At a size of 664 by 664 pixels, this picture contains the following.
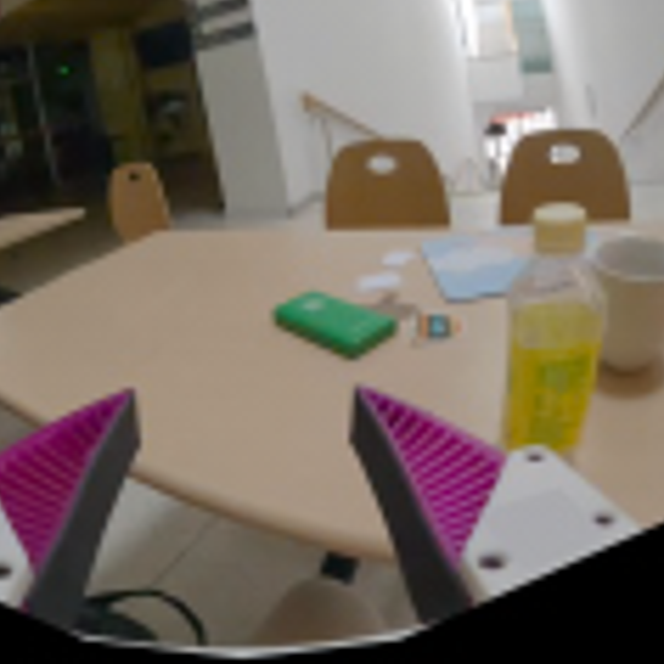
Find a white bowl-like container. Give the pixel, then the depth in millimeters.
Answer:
[638,306], 319 millimeters

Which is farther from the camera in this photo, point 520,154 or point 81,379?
point 520,154

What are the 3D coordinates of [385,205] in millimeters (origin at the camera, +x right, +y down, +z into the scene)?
(143, -319, 1242)

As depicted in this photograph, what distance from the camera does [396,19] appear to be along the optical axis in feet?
16.354

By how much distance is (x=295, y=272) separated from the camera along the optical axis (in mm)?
704

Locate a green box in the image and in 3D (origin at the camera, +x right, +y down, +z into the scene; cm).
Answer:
(340, 317), at (0.9, -1.4, 51.6)

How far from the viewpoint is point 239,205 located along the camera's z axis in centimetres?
385.7

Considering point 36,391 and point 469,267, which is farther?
point 469,267

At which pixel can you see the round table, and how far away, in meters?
(177, 346), 0.546 meters

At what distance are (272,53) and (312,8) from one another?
0.831 m

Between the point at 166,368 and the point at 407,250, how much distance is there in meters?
0.396

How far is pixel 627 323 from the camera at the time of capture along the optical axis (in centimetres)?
33.2

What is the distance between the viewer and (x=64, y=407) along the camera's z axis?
43.9 centimetres

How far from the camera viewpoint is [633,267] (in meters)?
0.376

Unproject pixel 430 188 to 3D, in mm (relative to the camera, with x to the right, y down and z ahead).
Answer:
(258, -349, 1198)

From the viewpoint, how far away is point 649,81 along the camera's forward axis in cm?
390.2

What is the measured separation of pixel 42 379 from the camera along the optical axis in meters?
0.487

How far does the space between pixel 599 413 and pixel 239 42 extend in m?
3.650

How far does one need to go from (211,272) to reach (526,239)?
1.583ft

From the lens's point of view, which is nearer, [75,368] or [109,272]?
[75,368]

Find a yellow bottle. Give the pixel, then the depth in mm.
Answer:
[559, 340], 242 mm
